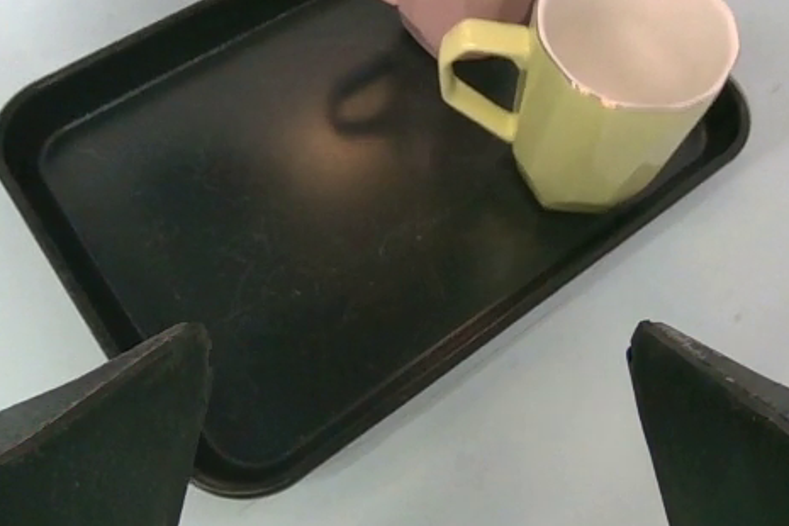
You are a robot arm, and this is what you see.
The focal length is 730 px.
**Question:** How far is the fingertip position from the mug at pixel (628, 46)?
**Answer:** 227 millimeters

**Question:** the tray at pixel (258, 190) less than 100 millimeters from the end effector fingertips
Yes or no?
**Answer:** no

